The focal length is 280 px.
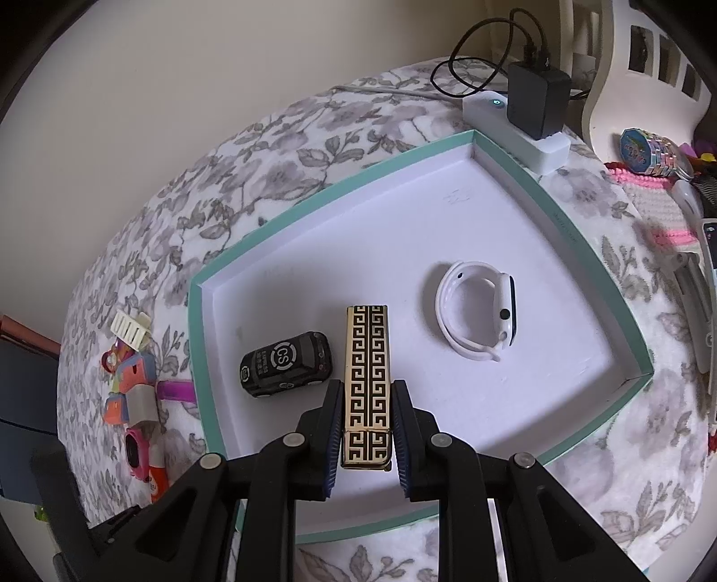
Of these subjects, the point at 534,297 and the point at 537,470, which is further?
the point at 534,297

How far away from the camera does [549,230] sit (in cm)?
16.2

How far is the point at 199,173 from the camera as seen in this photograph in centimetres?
36.2

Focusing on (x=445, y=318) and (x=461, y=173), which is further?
(x=461, y=173)

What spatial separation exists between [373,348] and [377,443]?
1.72 inches

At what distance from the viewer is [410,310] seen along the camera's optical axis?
182 millimetres

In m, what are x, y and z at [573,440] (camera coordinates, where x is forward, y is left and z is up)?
(0.111, -0.119, -0.071)

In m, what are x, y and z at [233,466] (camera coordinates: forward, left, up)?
(0.069, 0.041, -0.047)

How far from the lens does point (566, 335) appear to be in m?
0.144

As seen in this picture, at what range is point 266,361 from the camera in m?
0.167

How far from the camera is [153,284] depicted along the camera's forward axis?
0.298 metres

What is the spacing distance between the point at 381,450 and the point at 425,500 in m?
0.038

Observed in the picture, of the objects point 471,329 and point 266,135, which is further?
point 266,135

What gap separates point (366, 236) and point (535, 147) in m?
0.170

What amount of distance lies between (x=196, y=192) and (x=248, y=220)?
0.179 m

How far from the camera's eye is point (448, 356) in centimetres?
16.5

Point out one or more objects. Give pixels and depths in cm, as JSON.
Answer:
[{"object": "slim gold-and-black key-patterned case", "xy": [366, 385], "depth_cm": 11.8}, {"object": "white plastic smartwatch", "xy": [477, 311], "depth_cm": 16.8}]

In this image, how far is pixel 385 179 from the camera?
20.9 centimetres
